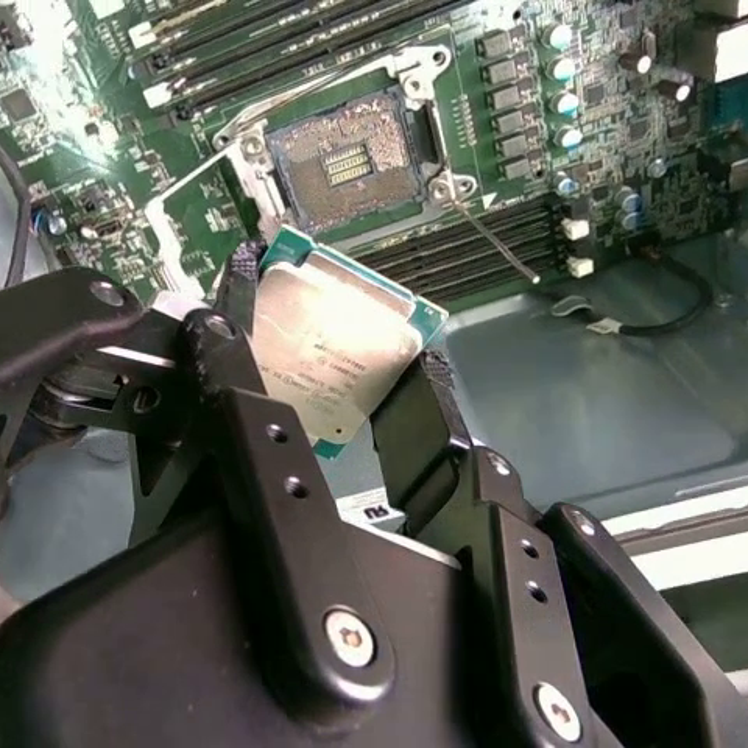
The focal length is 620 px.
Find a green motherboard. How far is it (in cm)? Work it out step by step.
Location: (173, 131)
Edges: (11, 154), (702, 154)
Size in the image = 702 − 11 = 691 px
Physical size ≈ 30.3 cm
Depth = focal length × physical size / size in the image = 620 × 30.3 / 691 = 27.2 cm
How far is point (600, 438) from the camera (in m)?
0.228
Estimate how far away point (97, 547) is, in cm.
27.3
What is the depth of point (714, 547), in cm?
18.9
